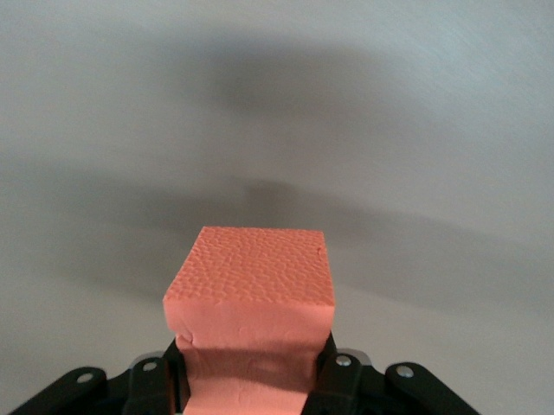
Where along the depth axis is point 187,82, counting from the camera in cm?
about 21.2 centimetres

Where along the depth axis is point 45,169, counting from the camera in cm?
about 26.1 centimetres

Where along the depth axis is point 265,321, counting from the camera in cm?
about 11.1 centimetres

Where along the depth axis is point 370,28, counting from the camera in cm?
about 18.0 centimetres

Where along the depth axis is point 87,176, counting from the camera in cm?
about 25.6 centimetres

